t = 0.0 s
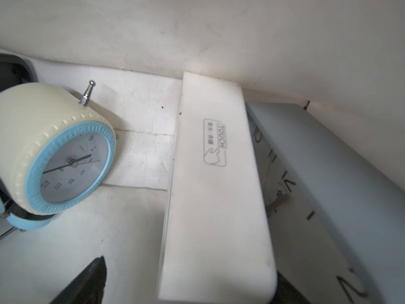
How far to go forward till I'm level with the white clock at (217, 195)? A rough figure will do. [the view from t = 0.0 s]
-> 6 millimetres
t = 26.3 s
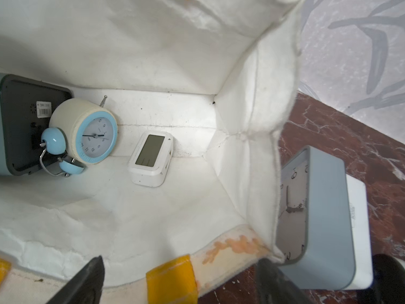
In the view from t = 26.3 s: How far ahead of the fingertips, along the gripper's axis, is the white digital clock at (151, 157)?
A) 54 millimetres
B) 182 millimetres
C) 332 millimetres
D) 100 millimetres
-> B) 182 millimetres
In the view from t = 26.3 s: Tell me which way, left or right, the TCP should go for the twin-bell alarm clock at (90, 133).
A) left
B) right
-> A) left
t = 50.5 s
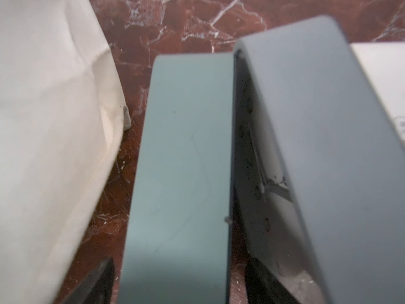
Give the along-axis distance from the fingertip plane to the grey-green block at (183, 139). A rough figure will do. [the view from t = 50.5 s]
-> 17 millimetres
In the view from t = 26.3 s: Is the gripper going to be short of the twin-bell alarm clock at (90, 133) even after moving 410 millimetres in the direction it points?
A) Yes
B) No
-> B) No
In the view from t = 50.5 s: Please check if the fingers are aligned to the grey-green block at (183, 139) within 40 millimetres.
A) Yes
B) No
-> B) No
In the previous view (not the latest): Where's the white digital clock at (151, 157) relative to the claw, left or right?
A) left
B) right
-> A) left
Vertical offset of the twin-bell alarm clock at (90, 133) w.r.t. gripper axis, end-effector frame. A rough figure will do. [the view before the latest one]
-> 8 millimetres up
